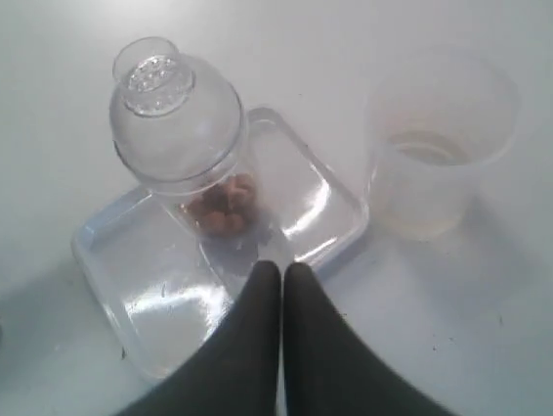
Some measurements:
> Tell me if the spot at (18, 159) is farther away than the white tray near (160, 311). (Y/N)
Y
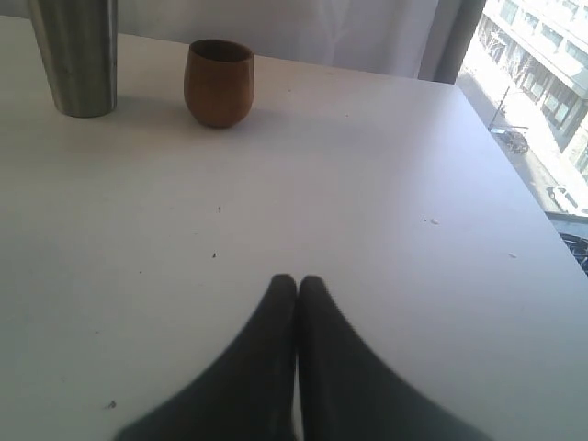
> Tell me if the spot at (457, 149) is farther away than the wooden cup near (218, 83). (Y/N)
Y
